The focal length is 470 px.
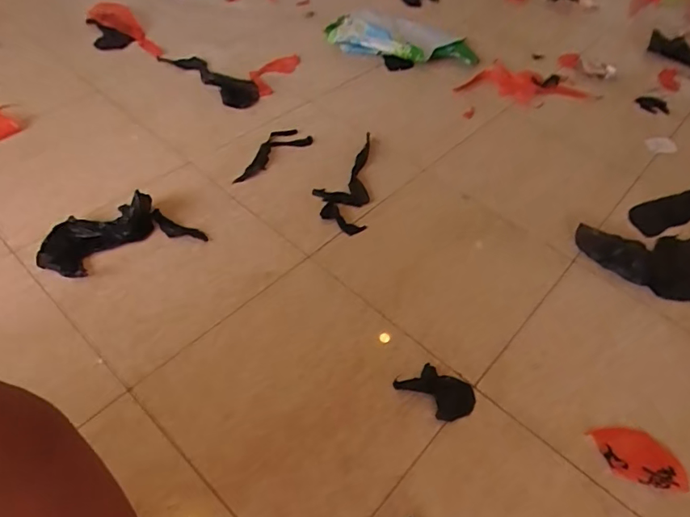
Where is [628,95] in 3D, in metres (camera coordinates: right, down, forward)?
(0.543, -0.312, 0.907)

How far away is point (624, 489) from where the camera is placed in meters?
0.494

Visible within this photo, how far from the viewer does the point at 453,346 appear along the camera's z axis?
0.590 meters

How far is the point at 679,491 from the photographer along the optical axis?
0.490m

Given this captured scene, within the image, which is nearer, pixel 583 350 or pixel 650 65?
pixel 583 350

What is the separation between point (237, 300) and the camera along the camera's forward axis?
0.604m

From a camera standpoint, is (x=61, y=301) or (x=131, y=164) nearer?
(x=61, y=301)

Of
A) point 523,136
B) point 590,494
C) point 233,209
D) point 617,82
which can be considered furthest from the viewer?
point 617,82

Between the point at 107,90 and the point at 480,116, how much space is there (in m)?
0.669

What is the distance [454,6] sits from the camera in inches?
43.74

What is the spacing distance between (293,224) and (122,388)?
308 mm

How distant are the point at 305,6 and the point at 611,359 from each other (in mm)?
998

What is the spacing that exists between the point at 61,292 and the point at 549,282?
0.641 meters

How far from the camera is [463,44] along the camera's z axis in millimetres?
954

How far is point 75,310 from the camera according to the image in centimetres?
57.8

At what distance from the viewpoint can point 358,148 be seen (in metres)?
0.781

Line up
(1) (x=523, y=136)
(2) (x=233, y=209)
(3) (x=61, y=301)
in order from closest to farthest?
(3) (x=61, y=301), (2) (x=233, y=209), (1) (x=523, y=136)

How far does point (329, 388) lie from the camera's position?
546 millimetres

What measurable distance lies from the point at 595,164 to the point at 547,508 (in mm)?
560

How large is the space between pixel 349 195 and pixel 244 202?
160 millimetres

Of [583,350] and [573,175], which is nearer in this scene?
[583,350]

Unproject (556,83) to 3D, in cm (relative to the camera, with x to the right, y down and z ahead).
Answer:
(40.9, -33.8, 91.6)

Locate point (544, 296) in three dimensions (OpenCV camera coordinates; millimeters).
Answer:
(270, 52, 638)
